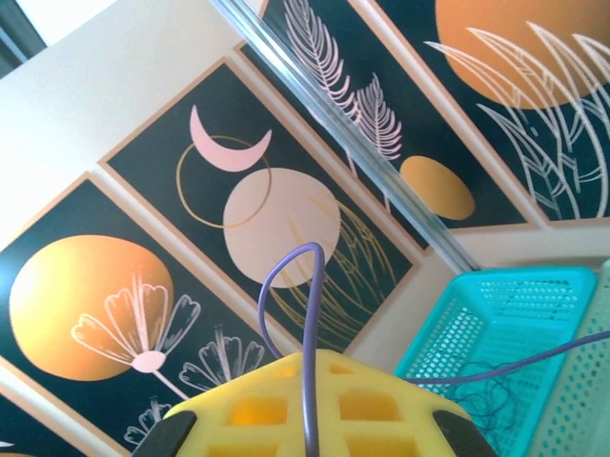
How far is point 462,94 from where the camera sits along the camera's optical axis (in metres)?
0.560

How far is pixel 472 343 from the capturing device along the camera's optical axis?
69.6 centimetres

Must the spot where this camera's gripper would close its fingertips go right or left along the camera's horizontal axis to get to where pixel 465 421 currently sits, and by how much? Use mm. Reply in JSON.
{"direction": "right", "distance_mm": 24}

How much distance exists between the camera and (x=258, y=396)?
0.071 m

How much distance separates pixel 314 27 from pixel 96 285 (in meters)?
0.606

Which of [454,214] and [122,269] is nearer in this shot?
[122,269]

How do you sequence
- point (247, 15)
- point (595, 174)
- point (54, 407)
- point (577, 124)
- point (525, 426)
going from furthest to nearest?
point (247, 15), point (54, 407), point (595, 174), point (577, 124), point (525, 426)

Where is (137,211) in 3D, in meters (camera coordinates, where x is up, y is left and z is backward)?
(0.039, 0.312, -0.702)

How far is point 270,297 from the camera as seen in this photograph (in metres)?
0.777

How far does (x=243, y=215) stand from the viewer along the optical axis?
767 mm

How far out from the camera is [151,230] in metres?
0.708

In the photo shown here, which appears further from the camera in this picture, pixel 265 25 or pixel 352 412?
pixel 265 25

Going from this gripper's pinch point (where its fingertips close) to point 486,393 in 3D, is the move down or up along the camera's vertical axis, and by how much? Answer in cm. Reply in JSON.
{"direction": "down", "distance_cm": 22.7}

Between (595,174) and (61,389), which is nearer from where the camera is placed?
(595,174)

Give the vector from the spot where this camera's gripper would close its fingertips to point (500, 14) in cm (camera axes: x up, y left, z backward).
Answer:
(29.0, -22.8, -34.4)

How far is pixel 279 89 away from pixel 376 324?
557mm

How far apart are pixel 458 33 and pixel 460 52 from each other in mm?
27

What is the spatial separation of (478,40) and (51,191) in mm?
714

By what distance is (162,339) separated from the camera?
27.83 inches

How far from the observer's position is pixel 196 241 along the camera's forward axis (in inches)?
28.93

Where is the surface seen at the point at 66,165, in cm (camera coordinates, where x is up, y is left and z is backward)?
(12.0, 42.5, -66.5)

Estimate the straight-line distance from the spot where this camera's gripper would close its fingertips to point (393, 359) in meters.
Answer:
0.826

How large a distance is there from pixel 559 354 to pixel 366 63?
0.524 m

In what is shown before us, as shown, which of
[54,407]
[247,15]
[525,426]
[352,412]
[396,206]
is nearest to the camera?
[352,412]

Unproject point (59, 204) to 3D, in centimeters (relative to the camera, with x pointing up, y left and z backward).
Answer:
(5.0, 43.3, -65.9)

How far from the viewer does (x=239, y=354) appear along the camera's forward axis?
75.1 cm

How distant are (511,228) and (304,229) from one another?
40.6cm
